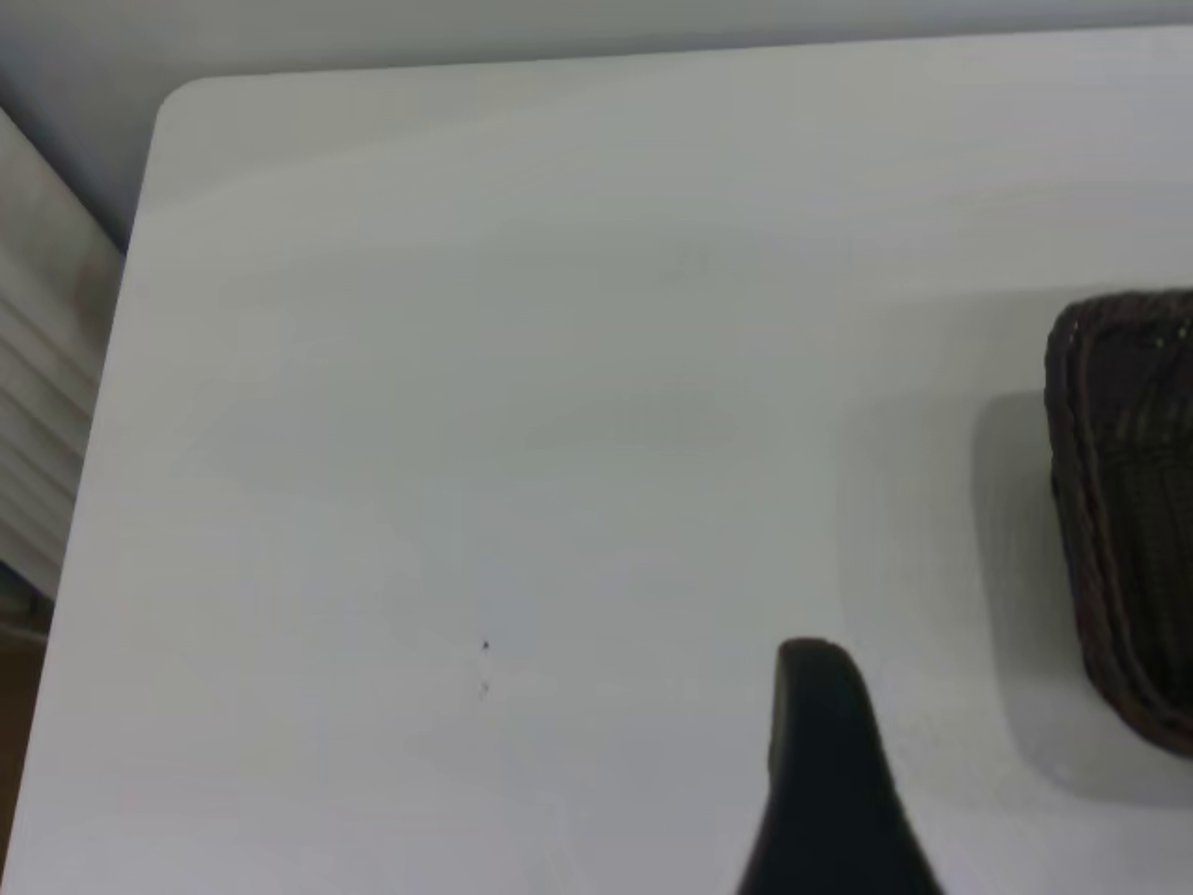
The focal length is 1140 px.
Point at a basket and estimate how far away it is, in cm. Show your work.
Position in the image: (1121, 349)
Edges: (1119, 295), (1119, 713)
Apparent span = 713 - 295 = 418 px
Physical span ≈ 16.9 cm
Distance = focal length · physical span / apparent span = 1140 · 16.9 / 418 = 46.1 cm
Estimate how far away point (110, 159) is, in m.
0.74
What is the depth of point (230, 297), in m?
0.62
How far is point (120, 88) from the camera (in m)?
0.70
